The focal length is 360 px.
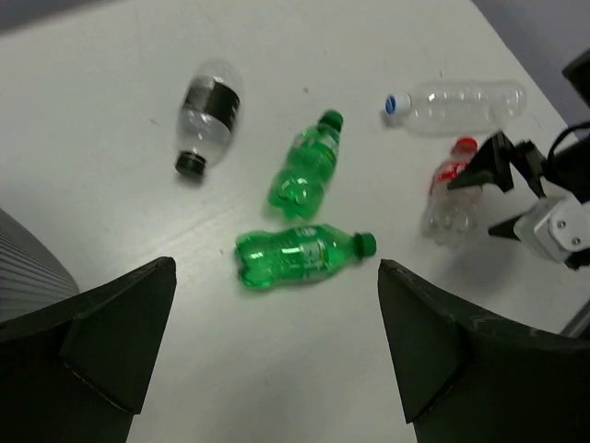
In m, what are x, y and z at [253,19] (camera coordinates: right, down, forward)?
(-0.049, -0.288, 0.505)

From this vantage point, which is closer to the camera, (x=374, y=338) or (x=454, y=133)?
(x=374, y=338)

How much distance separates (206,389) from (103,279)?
159 mm

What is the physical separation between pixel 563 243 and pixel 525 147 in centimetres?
13.5

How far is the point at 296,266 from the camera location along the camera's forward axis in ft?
1.247

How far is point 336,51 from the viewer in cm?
52.7

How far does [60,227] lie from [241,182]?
20.3cm

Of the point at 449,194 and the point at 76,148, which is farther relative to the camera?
the point at 449,194

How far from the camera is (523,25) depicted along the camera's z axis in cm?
61.9

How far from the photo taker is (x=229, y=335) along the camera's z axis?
39.6 cm

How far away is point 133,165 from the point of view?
0.415 metres

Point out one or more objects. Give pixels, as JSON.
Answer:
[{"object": "clear blue-capped bottle", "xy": [457, 99]}]

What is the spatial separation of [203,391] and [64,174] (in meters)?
0.279

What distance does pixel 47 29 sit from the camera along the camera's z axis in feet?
1.414

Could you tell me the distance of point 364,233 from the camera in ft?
1.395

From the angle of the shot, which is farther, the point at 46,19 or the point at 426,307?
the point at 46,19

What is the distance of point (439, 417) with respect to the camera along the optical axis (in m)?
0.087

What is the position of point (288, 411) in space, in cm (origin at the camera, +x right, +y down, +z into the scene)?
(0.0, 20.3, 39.3)
